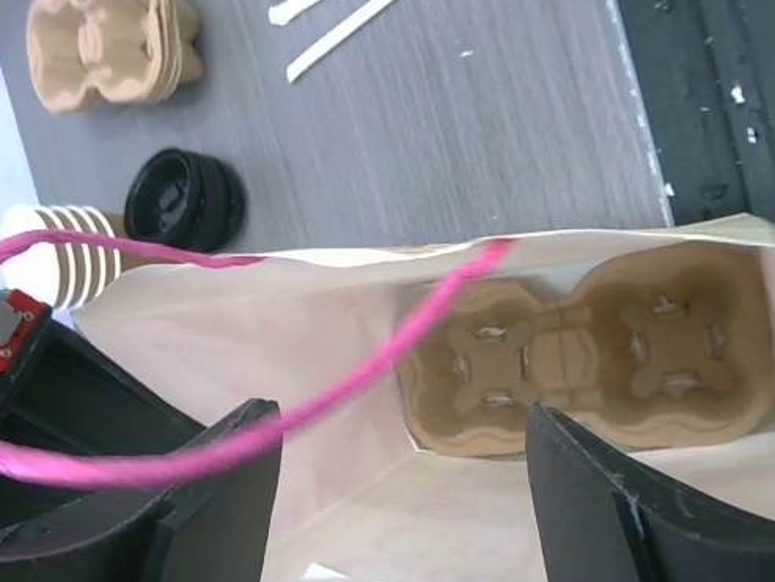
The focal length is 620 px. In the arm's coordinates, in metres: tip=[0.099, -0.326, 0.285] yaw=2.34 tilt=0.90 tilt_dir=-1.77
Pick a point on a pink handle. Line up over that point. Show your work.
Pink handle: pixel (189, 466)
Where the gripper would land: (655, 305)
Error right in the picture ~ 0.003 m
Error up in the picture ~ 0.006 m (measured in the arm's xy plane; from this camera angle, the point appears below the landing spot)
Picture right, in the arm's axes = (cos(yaw), sin(yaw)) = (cos(2.34), sin(2.34)) = (-0.696, 0.718)
Picture up, in the arm's axes = (-sin(yaw), cos(yaw)) = (-0.718, -0.696)
Move = error right * picture right + error up * picture up = 0.003 * (-0.696, 0.718) + 0.006 * (-0.718, -0.696) = (-0.006, -0.002) m
New position = tip + move = (0.099, -0.326) + (-0.006, -0.002) = (0.093, -0.328) m
Length of the move = sqrt((-0.006)**2 + (-0.002)**2) = 0.006 m
Lined up before the move (within 0.02 m)? 0.006 < 0.02, so yes
